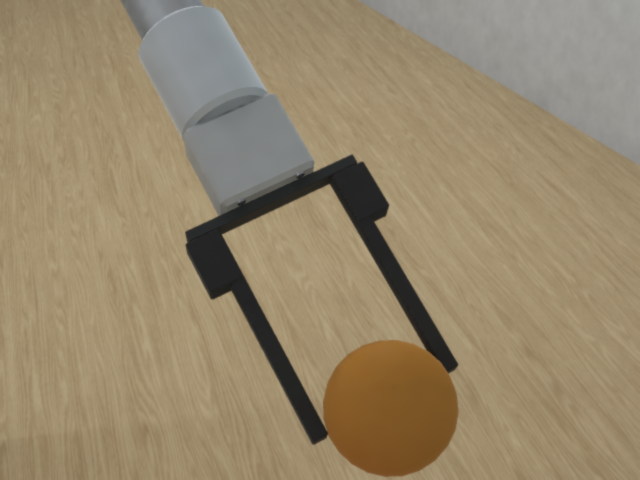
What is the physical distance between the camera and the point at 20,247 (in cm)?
258.3

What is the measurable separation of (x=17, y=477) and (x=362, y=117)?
6.195 feet

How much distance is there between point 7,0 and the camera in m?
4.314

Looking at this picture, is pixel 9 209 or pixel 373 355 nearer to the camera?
pixel 373 355

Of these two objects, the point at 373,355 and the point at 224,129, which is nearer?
the point at 373,355

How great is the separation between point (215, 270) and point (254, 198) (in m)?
0.044

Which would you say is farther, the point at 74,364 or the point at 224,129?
the point at 74,364

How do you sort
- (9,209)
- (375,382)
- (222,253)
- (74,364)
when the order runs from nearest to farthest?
(375,382), (222,253), (74,364), (9,209)

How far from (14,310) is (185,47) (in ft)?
6.390

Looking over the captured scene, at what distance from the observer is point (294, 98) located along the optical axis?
3.515 m

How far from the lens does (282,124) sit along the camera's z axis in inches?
20.57

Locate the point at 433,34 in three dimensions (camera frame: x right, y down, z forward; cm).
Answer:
(46.1, -83.5, 404.9)

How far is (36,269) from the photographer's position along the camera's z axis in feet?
8.193

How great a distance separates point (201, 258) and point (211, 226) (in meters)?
0.018

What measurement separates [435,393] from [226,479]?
150.8 cm

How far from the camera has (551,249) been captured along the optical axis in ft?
8.830

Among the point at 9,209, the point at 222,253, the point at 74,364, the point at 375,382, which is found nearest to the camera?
the point at 375,382

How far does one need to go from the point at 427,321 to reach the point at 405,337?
1.834 m

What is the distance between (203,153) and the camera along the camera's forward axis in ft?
1.686

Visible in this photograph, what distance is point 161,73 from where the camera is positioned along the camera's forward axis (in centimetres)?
53.1

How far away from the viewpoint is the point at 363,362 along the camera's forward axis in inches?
18.33

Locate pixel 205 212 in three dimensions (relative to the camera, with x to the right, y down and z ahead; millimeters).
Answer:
(-320, -77, 2784)

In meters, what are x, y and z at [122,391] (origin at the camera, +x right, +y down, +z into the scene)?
(-0.417, 0.320, 2.107)
